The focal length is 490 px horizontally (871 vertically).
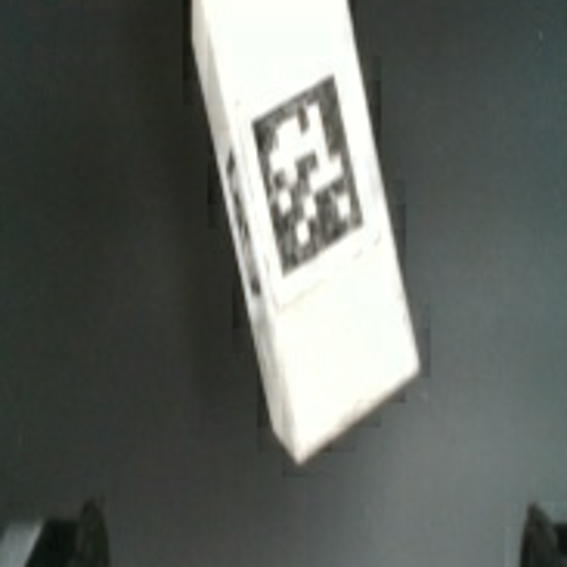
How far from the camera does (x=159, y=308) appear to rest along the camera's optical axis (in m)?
0.130

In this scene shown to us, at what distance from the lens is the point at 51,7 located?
12.6 centimetres

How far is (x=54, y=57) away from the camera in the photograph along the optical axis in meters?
0.126

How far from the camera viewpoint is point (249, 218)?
0.343ft

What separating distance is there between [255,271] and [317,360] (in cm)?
1.8

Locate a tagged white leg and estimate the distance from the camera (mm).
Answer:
(308, 206), 107 mm

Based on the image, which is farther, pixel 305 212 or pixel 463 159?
pixel 463 159

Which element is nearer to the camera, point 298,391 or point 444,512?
point 298,391

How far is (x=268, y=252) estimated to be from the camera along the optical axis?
105 millimetres

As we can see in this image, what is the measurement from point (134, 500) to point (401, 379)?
7.0cm

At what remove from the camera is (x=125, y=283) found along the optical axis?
5.04 inches

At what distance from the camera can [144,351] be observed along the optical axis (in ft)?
0.421

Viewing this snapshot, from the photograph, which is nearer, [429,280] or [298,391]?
[298,391]

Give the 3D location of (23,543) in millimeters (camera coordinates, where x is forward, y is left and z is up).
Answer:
(73, 39, -22)

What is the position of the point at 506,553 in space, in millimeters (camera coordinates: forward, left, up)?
(147, -67, -46)

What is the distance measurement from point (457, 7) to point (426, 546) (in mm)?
91

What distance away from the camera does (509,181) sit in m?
0.150
